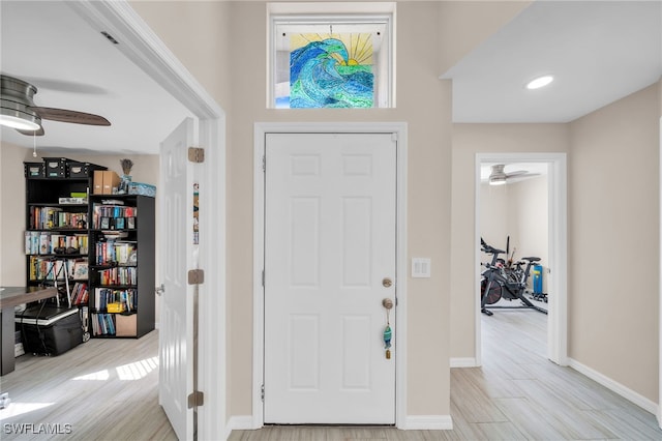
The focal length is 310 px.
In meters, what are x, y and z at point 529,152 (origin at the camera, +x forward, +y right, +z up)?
(3.07, 1.98, 0.68)

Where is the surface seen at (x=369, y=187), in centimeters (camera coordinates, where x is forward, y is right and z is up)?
(208, 26, 22)

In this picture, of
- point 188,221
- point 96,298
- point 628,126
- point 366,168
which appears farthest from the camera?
point 96,298

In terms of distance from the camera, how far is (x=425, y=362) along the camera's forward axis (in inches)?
81.0

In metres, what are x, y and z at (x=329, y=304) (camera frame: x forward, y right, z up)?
(2.09, -0.01, -0.57)

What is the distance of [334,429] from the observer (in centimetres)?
206

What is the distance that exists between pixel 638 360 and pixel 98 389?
4.44m

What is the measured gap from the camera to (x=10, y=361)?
299 cm

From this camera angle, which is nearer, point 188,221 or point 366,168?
point 188,221

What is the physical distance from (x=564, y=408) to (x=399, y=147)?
7.69 feet

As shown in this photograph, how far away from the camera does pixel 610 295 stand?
2629mm

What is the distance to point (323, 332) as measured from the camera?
209 cm

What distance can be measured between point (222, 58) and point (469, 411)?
2.98m

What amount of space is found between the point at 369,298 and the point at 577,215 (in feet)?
7.74

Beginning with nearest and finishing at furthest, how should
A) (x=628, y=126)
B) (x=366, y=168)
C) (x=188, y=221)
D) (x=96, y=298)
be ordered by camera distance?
(x=188, y=221), (x=366, y=168), (x=628, y=126), (x=96, y=298)

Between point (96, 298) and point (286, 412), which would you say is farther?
point (96, 298)

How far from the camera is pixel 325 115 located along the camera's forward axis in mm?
2078

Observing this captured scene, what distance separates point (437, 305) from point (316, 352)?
2.88 feet

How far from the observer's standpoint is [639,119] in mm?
2385

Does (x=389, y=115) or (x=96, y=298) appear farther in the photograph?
(x=96, y=298)

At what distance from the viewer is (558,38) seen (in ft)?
5.46

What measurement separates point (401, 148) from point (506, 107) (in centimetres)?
130

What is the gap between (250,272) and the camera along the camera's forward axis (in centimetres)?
209
